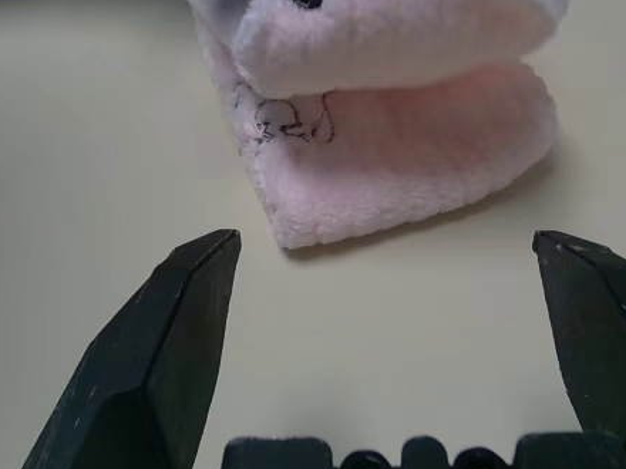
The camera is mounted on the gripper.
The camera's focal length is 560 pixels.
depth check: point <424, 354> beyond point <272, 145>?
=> no
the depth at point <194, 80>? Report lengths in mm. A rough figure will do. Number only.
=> 264
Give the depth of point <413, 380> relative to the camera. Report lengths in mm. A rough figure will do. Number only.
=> 178
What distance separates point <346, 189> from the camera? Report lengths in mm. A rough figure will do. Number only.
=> 223
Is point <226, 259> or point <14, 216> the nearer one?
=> point <226, 259>
